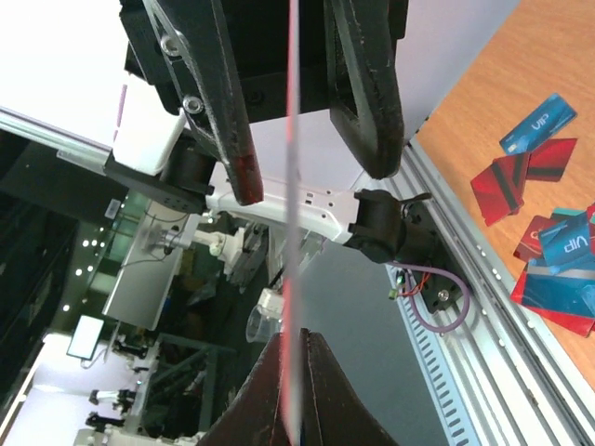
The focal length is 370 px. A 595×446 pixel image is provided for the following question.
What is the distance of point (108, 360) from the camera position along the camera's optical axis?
131.08 inches

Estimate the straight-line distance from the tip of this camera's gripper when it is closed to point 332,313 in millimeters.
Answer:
678

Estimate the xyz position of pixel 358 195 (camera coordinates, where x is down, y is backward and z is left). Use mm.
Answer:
(-34, -499, -86)

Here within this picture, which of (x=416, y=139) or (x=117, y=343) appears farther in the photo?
(x=117, y=343)

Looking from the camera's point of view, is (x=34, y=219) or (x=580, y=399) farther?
(x=34, y=219)

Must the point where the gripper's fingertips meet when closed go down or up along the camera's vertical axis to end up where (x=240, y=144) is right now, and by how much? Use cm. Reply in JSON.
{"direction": "up", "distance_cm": 5.0}

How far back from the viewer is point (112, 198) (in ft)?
2.818

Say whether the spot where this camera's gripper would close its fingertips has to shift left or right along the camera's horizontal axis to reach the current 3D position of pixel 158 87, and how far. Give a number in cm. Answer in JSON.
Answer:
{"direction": "left", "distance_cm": 5.7}

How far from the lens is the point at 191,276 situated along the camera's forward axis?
168.60 inches

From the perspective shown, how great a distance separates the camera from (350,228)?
0.481 metres

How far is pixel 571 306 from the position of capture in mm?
353

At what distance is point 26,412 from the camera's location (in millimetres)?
3028

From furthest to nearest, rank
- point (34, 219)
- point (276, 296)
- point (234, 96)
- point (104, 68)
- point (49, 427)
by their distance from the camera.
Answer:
point (34, 219)
point (49, 427)
point (276, 296)
point (104, 68)
point (234, 96)

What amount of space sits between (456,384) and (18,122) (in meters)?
0.854

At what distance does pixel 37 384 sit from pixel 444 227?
383.5cm

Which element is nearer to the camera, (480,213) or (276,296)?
(480,213)

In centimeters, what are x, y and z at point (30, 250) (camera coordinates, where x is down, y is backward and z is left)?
(33.2, -400.8, 293.5)

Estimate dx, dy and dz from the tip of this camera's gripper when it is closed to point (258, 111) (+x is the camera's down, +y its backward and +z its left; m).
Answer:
(-0.079, -0.054, 0.015)

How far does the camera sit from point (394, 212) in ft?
1.642

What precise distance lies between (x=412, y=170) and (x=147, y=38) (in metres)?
0.599

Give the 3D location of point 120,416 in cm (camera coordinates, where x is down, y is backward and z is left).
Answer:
(169.7, -312.5, 150.8)

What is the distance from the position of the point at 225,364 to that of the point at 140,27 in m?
3.462

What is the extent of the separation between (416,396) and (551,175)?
12.76 inches

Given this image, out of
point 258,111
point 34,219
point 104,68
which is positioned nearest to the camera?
point 258,111

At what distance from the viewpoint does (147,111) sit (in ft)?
1.039

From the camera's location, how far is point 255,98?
14.6 cm

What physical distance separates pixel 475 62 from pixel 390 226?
0.348 metres
